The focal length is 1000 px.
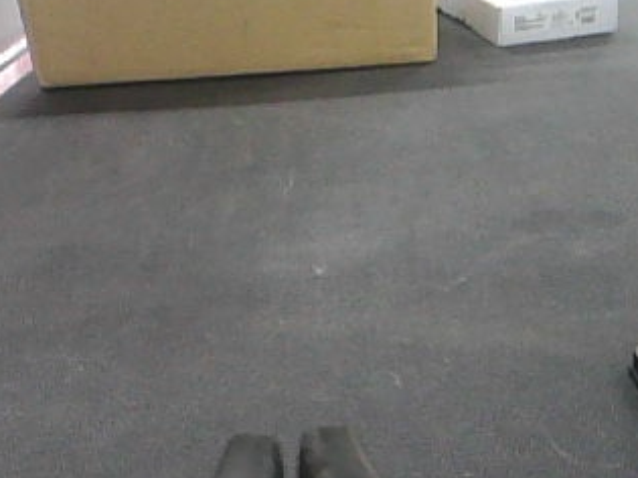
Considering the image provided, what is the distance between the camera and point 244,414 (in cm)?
47.2

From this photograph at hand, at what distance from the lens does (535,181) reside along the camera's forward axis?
0.73 metres

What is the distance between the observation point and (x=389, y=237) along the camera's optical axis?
0.66 metres

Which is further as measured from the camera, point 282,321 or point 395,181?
point 395,181

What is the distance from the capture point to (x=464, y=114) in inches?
36.09

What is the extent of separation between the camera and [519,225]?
0.66 metres

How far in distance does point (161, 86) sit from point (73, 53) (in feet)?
0.34

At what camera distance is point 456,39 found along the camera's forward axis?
4.015 ft

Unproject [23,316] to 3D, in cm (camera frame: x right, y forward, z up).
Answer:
(-17.6, 59.3, -4.7)

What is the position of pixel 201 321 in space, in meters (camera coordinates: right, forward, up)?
(-0.067, 0.566, -0.047)

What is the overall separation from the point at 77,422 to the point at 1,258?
0.788 feet

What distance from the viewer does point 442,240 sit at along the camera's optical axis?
0.65 metres

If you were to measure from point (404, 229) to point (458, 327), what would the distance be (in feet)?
0.47

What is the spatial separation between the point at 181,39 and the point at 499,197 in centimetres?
53.8

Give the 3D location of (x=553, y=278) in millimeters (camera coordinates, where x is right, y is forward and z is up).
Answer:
(135, 581, -23)

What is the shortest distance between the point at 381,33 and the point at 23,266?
57.6 cm

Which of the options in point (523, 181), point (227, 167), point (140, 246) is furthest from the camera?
point (227, 167)

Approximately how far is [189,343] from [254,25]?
643 mm

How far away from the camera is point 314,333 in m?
0.54

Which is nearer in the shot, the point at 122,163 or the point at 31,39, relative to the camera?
the point at 122,163

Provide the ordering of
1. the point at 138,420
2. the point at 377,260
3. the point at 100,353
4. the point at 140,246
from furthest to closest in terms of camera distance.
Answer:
1. the point at 140,246
2. the point at 377,260
3. the point at 100,353
4. the point at 138,420

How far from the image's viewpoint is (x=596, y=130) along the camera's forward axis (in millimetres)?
835

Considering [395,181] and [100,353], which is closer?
[100,353]
